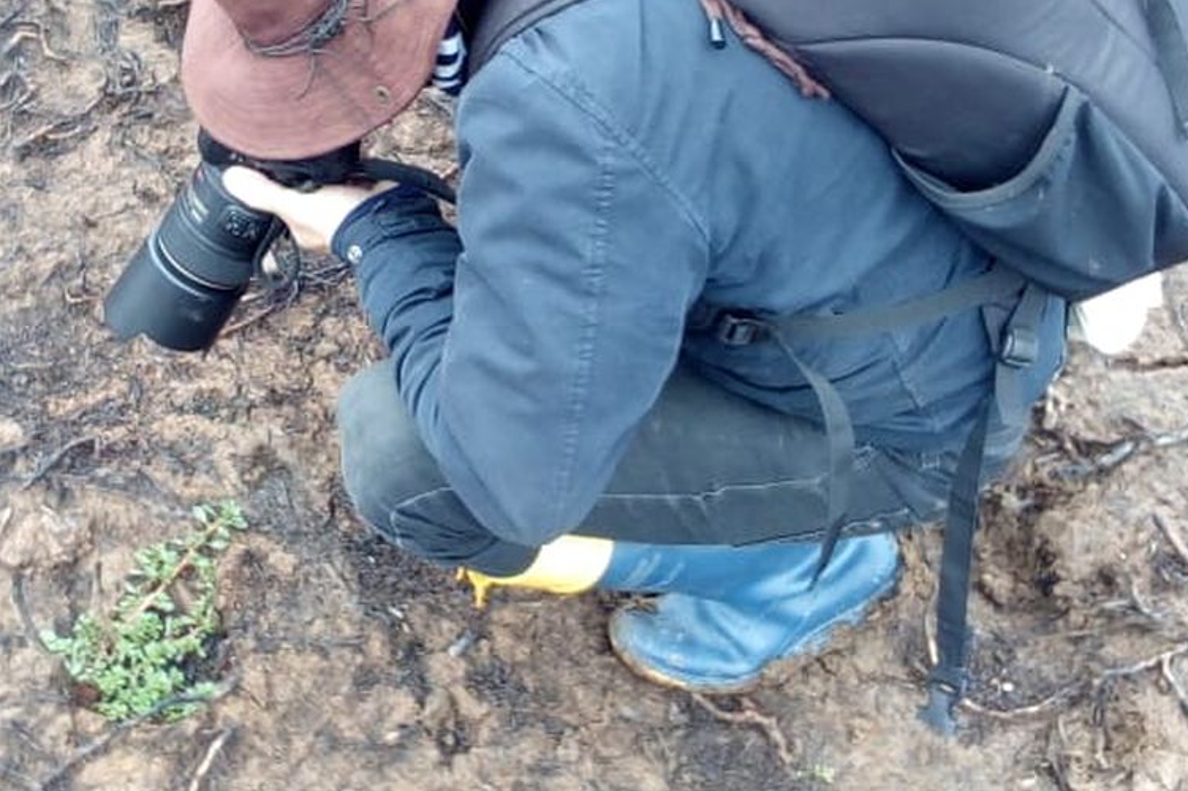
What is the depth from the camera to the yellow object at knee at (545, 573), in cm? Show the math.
Opposite edges: (458, 576), (612, 559)
True span across the view ≈ 20.7 cm
Apparent span = sqrt((612 - 458)^2 + (576 - 559)^2) = 155 px
Focal length ≈ 1630 px
Distance from the camera = focal length * true span / apparent span = 1630 * 20.7 / 155 = 217.7 cm
